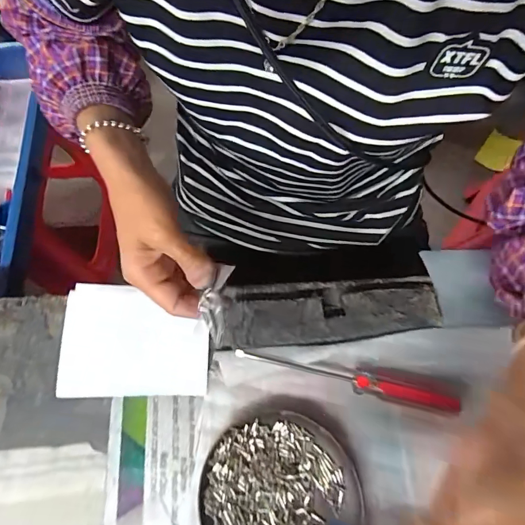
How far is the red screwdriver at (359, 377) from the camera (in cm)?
32.1
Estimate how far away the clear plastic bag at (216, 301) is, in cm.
26.3
